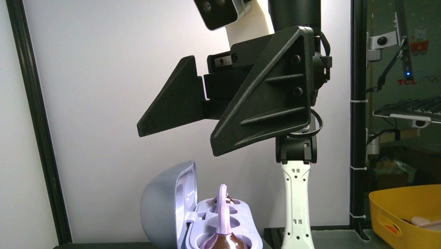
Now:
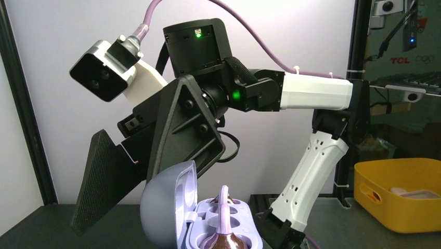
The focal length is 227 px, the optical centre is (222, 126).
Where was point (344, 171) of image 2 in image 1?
[359, 200]
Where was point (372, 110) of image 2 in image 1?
[380, 138]
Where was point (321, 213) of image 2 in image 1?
[338, 248]
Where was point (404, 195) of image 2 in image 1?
[425, 226]
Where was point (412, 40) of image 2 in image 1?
[408, 73]
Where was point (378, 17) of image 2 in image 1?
[374, 51]
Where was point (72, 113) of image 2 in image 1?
[89, 153]
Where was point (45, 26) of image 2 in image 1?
[68, 75]
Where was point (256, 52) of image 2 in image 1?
hidden
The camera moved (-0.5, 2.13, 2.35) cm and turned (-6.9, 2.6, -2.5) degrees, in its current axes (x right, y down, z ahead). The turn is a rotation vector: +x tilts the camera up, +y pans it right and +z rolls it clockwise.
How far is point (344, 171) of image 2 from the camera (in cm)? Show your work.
Match in image 1: (359, 200)
Lens distortion: small
Corrected for the turn = (359, 200) rotated by (6.9, -2.6, 2.5) degrees = (339, 175)
Disparity in x = 339 − 344 = -5 px, too small to triangulate
Depth by eye ≈ 72.5 cm
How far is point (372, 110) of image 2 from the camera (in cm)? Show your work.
Match in image 1: (380, 138)
Lens distortion: small
Corrected for the turn = (380, 138) rotated by (6.9, -2.6, 2.5) degrees = (365, 117)
Disparity in x = 365 − 372 = -7 px, too small to triangulate
Depth by eye ≈ 66.9 cm
